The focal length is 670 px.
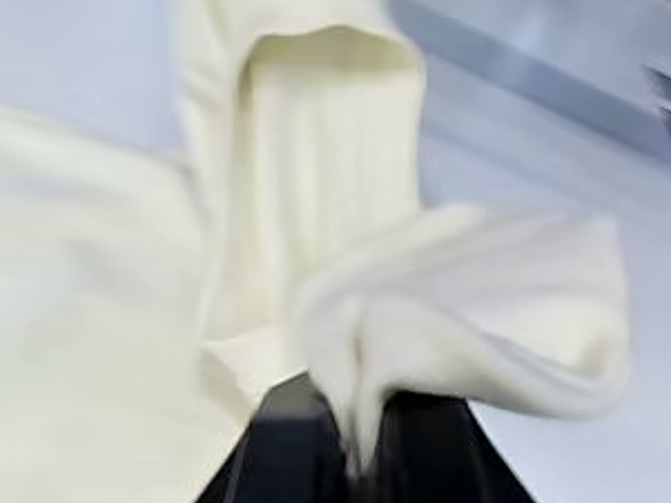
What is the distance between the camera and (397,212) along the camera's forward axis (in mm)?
134

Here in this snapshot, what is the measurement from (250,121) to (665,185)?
41.9 cm

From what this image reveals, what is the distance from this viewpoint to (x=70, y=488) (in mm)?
191

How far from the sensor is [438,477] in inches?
2.51

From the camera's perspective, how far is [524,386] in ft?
0.253

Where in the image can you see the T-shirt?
[371, 292]

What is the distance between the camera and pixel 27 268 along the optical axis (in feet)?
0.822

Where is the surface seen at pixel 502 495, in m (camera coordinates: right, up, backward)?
(0.016, -0.024, -0.062)

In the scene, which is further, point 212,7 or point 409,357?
point 212,7

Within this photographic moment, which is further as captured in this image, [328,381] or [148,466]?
[148,466]

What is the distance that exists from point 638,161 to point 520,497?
500mm

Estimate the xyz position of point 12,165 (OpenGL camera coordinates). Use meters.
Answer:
(-0.123, 0.031, -0.288)

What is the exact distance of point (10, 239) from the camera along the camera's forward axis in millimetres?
259

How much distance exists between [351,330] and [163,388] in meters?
0.156

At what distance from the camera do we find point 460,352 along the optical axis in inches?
3.00

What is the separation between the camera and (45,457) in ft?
0.646

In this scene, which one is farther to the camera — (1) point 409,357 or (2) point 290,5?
(2) point 290,5

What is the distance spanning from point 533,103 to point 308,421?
491mm
